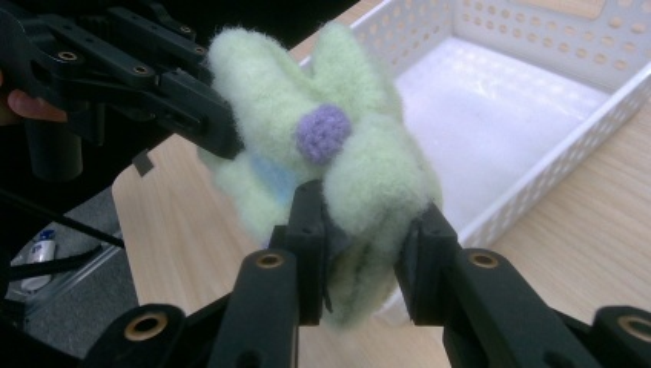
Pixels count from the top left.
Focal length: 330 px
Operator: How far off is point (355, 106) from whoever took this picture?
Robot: 9.1 centimeters
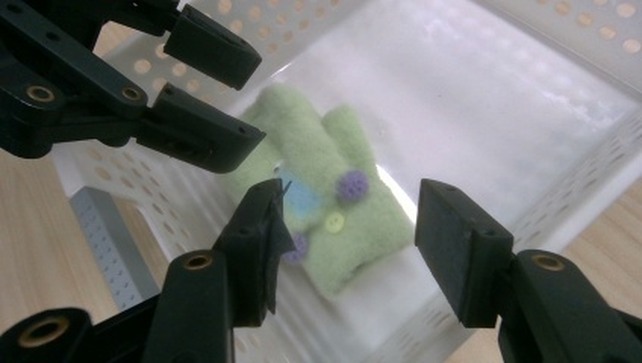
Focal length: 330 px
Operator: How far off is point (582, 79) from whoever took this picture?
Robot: 20.9 centimeters
